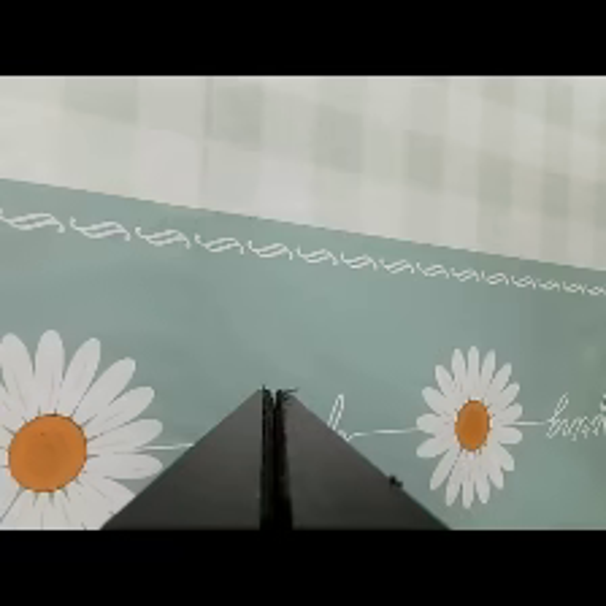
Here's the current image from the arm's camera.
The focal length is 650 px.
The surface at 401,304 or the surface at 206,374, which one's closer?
the surface at 206,374
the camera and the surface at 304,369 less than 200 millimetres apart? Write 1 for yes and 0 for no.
0
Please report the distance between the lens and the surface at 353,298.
approx. 429 millimetres
